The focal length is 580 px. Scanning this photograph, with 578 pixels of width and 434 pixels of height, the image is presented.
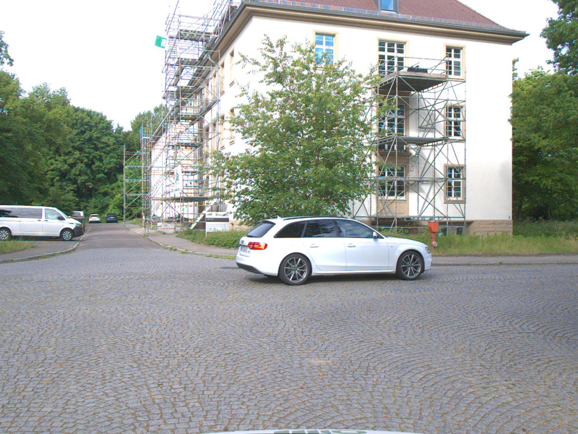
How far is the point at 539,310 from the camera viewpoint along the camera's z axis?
935 centimetres

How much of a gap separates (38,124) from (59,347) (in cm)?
6119

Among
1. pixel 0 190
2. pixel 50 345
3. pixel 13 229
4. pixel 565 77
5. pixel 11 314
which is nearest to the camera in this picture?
pixel 50 345

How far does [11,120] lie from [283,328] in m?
60.1

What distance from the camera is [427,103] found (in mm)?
34704

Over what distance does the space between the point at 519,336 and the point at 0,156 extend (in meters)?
47.4

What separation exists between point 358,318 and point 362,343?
5.15 feet

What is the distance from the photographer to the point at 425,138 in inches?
1235

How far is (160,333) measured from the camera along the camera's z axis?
7345mm

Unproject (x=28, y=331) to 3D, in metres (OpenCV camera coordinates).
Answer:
(-3.34, 1.40, 7.49)

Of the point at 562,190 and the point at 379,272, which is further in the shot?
the point at 562,190

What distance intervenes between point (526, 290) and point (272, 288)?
5135 mm

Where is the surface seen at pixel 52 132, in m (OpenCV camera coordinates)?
(-26.57, -9.02, 65.40)

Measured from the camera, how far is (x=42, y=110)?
61090mm

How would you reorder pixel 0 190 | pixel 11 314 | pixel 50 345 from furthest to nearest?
pixel 0 190
pixel 11 314
pixel 50 345

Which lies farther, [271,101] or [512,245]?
[271,101]

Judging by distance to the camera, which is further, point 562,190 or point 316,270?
point 562,190

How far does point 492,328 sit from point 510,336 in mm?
453

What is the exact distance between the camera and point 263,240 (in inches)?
485

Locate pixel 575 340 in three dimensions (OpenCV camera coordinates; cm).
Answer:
(361, 148, 736)

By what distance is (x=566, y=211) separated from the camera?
150 feet

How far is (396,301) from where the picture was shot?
10.1m

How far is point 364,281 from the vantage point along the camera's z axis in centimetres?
1281
